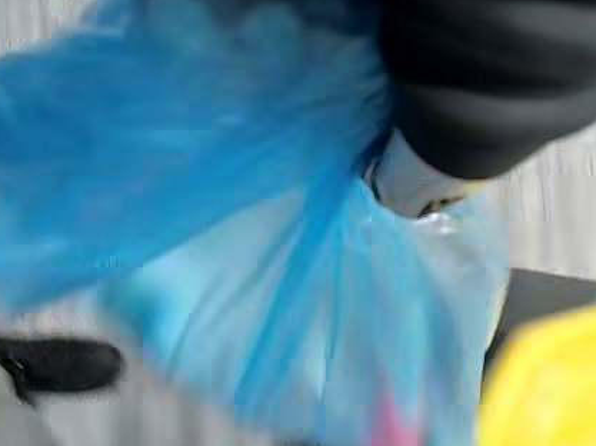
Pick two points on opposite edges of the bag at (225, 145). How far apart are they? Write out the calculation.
Physical size ≈ 14.0 cm
Endpoints: (30, 51), (505, 281)
Apparent size = √((505 − 30)² + (281 − 51)²) = 528 px
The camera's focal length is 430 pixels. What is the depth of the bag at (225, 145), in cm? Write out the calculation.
Distance = focal length × physical size ÷ apparent size = 430 × 14.0 ÷ 528 = 11.4 cm
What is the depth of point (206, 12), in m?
0.09
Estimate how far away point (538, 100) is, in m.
0.06
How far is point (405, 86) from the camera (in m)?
0.07
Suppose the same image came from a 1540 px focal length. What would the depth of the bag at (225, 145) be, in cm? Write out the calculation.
Distance = focal length × physical size ÷ apparent size = 1540 × 14.0 ÷ 528 = 40.8 cm
